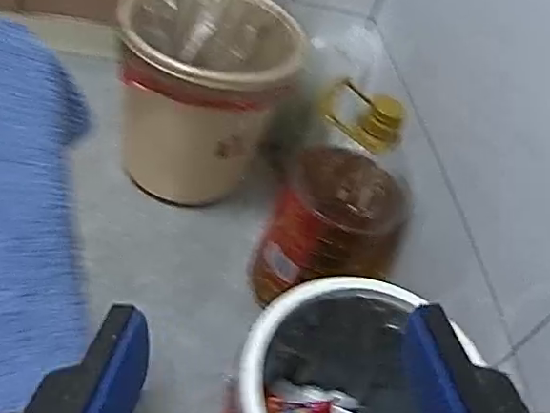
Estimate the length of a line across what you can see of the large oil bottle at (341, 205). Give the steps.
Physical span: about 16.2 cm
Endpoints: (286, 182), (403, 232)
Apparent span = sqrt((403 - 286)^2 + (232 - 182)^2) = 127 px
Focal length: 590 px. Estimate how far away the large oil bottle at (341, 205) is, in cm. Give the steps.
Distance from the camera = focal length * physical span / apparent span = 590 * 16.2 / 127 = 75.3 cm
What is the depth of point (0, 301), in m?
0.235
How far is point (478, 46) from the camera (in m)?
0.638
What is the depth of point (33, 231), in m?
0.266
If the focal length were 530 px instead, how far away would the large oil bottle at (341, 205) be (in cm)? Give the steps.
Distance from the camera = focal length * physical span / apparent span = 530 * 16.2 / 127 = 67.6 cm
